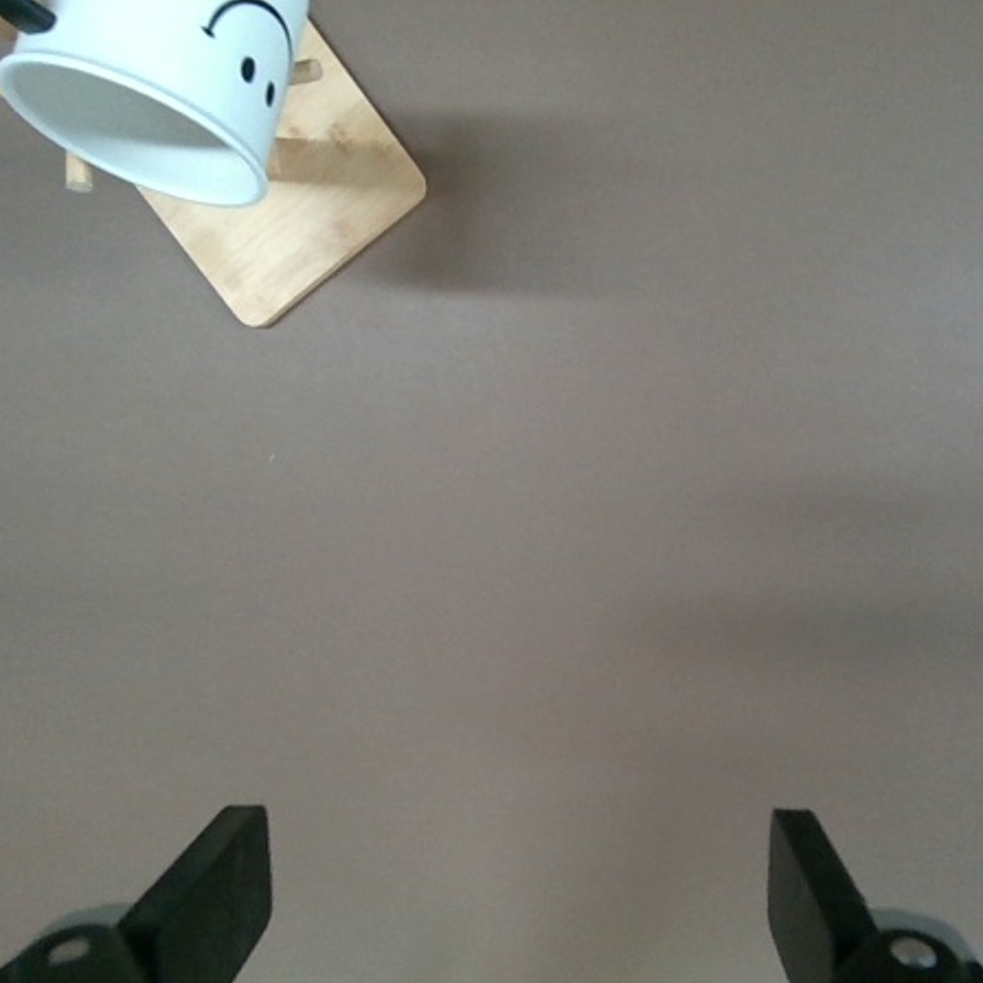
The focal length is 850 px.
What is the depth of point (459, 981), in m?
0.674
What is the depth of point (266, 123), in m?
0.323
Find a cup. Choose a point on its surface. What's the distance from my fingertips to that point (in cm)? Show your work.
Where the fingertips would meet: pixel (519, 855), depth ≈ 16.4 cm
Cup: pixel (163, 91), depth ≈ 28.5 cm
Forward = object depth − fingertip depth = 28.5 − 16.4 = 12.1 cm
Right of the fingertips ≈ -12.8 cm
Down from the fingertips ≈ -21.2 cm
Distance = √(forward² + right² + down²) = √(12.1² + (-12.8)² + (-21.2)²) = 27.6 cm
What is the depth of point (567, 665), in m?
0.627
